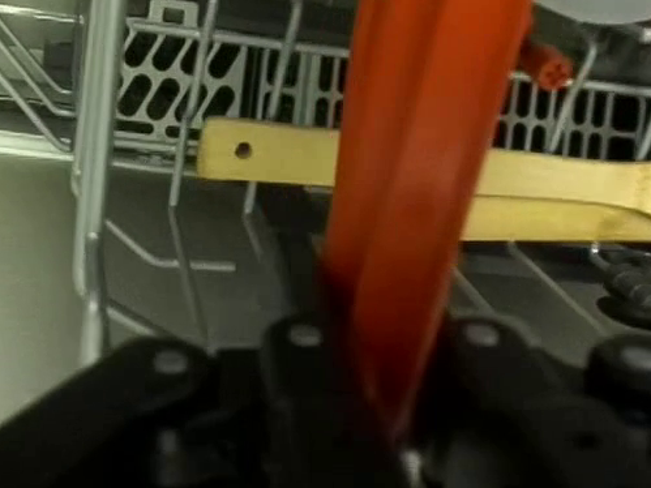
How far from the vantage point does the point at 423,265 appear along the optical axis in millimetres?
135

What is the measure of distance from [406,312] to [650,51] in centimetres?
30.3

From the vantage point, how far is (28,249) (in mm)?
643

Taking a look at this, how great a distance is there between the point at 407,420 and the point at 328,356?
0.070 ft

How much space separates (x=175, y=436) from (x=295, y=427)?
0.021 meters

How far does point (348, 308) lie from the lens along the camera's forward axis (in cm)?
14.0

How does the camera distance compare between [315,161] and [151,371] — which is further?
[315,161]

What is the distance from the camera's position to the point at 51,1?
677 millimetres

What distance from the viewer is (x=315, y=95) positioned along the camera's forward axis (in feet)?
1.290

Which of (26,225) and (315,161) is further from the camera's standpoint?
(26,225)

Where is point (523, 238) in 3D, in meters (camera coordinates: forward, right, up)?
(0.432, 0.084, 0.003)

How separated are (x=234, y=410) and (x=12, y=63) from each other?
0.600 m

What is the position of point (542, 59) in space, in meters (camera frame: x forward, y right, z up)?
(0.303, 0.064, 0.056)

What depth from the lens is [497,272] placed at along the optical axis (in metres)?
0.433

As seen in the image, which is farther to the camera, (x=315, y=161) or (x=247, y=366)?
(x=315, y=161)

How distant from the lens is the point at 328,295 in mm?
142

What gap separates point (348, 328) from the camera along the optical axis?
13.8 cm
